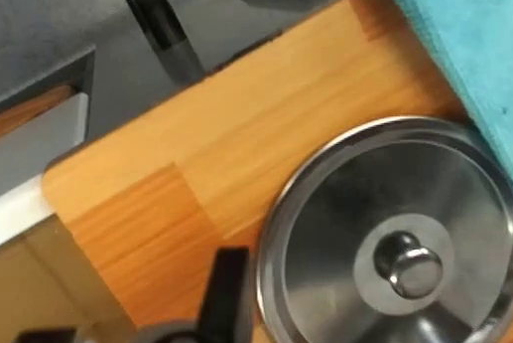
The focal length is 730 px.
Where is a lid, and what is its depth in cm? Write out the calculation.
Position in the image: (396, 232)
Opposite edges: (274, 340), (508, 180)
Span in pixels = sqrt((508 - 274)**2 + (340 - 180)**2) = 283 px
Real span ~ 9.3 cm
Depth = focal length * real span / span in pixels = 730 * 9.3 / 283 = 24.0 cm
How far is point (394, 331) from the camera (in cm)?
24.8
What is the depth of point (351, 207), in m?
0.233
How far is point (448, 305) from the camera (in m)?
0.250
